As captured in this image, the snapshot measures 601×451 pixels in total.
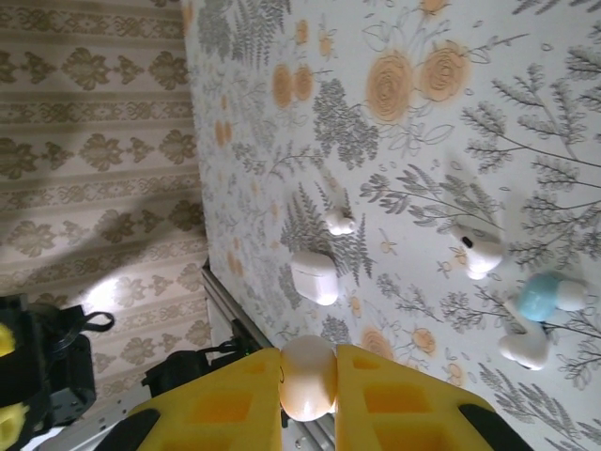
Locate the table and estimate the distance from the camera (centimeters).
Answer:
[423,150], 21.2 centimeters

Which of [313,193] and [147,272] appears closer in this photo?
[313,193]

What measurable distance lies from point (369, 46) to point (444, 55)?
6.3cm

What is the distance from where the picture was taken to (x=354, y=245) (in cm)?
28.8

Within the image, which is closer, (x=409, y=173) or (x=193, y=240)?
(x=409, y=173)

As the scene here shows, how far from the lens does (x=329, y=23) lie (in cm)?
26.8

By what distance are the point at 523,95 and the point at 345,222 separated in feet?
0.485

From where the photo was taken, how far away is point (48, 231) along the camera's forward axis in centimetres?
65.6

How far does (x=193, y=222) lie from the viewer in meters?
0.783

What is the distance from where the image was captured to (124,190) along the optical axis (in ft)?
2.302

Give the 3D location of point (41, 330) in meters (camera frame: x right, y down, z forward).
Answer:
(-0.209, 0.084, 0.290)

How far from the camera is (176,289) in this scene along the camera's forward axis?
798 millimetres

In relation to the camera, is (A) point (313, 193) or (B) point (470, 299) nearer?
(B) point (470, 299)

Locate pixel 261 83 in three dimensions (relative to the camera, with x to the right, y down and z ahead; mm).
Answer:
(-44, -149, 385)

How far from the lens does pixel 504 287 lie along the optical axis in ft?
0.593

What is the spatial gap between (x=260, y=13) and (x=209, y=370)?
0.437m

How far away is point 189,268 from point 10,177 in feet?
1.165

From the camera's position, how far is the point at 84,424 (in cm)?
44.1
